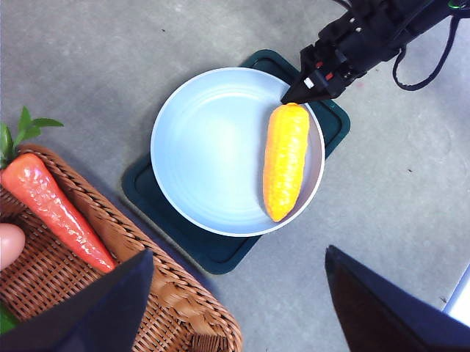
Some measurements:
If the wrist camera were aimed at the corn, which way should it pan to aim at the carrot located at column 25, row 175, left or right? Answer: Left.
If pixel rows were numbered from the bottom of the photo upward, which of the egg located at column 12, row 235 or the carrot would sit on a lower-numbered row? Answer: The egg.
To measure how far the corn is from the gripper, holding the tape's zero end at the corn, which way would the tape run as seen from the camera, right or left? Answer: Left.
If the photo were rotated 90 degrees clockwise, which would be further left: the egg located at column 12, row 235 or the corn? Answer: The egg.
